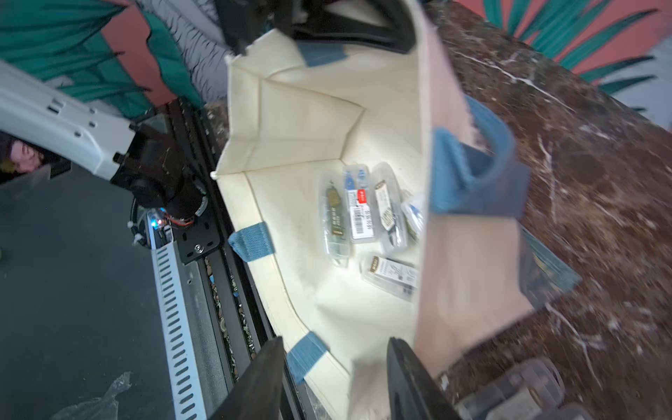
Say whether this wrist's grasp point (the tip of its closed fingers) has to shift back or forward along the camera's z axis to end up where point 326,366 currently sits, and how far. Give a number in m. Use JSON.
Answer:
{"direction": "forward", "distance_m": 0.127}

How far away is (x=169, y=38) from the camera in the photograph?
18.85 inches

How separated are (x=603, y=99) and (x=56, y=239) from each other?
3.419 ft

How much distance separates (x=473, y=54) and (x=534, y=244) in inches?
16.57

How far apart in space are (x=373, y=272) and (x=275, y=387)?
231 mm

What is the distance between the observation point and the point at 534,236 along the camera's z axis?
35.0cm

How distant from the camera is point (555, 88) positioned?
0.463m

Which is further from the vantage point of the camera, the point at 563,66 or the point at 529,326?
the point at 563,66

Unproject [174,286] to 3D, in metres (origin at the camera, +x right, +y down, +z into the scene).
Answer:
(-0.252, 0.104, 0.372)

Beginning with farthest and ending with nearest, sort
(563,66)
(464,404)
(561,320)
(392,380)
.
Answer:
(563,66) → (561,320) → (464,404) → (392,380)

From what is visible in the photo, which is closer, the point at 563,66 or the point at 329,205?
the point at 329,205

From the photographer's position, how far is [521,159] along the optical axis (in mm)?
406

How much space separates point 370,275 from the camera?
0.304m

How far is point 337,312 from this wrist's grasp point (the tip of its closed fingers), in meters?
0.193

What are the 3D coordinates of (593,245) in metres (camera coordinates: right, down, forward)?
(0.374, 0.039, 0.337)

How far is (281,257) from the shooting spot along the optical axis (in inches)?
11.42

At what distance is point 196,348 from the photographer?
331 mm

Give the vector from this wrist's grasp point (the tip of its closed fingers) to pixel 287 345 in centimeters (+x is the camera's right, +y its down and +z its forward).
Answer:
(-4.9, 7.6, 15.2)

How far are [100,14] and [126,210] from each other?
1.087 ft

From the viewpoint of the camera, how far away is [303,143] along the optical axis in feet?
1.058

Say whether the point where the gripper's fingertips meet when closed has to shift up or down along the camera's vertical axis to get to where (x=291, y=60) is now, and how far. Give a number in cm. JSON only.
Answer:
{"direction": "up", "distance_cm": 17.2}

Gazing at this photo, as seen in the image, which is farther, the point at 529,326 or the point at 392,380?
the point at 529,326

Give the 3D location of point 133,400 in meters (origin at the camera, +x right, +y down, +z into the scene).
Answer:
(-0.266, 0.229, 0.312)

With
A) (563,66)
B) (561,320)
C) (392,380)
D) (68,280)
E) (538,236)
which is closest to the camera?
(392,380)

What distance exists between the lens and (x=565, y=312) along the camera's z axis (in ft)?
1.004

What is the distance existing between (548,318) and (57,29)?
883mm

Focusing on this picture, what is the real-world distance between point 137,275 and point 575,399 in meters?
0.620
